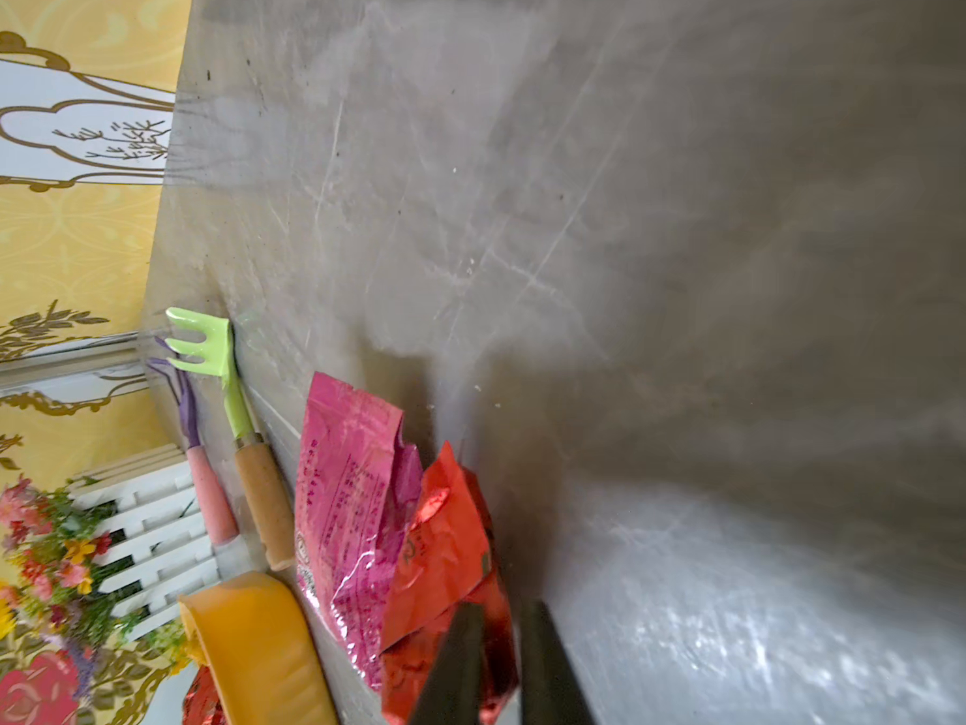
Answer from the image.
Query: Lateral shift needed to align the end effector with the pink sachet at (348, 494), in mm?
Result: left by 52
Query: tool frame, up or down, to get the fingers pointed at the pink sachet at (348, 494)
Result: down
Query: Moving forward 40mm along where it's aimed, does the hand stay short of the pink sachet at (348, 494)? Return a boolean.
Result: true
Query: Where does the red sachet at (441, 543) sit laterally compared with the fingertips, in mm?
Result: left by 13
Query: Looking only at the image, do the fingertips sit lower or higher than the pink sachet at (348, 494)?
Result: lower
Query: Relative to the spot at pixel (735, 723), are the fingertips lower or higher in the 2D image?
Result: higher
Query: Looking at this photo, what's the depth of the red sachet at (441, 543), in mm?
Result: 115
